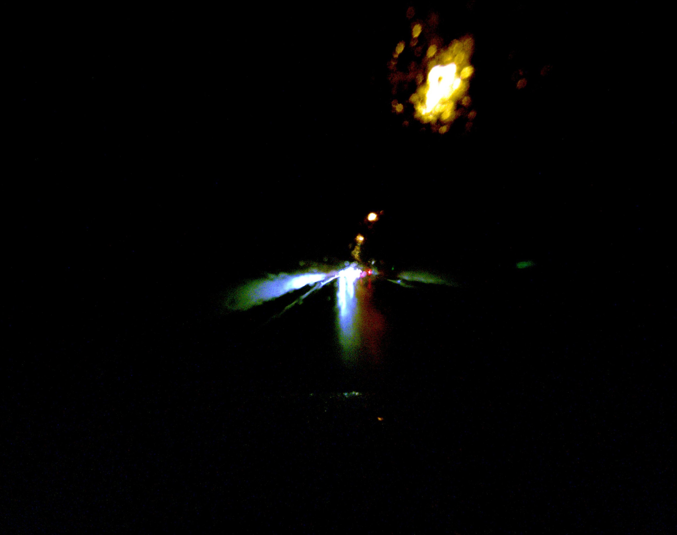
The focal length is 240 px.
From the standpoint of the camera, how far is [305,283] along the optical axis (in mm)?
21368

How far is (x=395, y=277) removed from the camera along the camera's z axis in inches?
1236

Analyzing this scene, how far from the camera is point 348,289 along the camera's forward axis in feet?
61.0

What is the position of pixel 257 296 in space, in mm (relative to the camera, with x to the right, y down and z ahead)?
(-3339, 1048, 9652)

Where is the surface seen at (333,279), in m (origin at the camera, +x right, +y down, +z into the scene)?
(-0.97, 1.40, 36.37)

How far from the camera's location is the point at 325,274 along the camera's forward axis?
3934 centimetres

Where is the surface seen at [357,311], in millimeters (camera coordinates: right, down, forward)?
(674, 1582, 9135)

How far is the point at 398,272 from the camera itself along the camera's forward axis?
1184 inches

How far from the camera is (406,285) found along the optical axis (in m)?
19.7

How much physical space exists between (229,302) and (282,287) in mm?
6327

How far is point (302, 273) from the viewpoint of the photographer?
20.5 metres

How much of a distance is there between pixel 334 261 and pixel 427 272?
39.3m

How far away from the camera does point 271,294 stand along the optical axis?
11470mm

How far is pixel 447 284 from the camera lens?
1537 cm
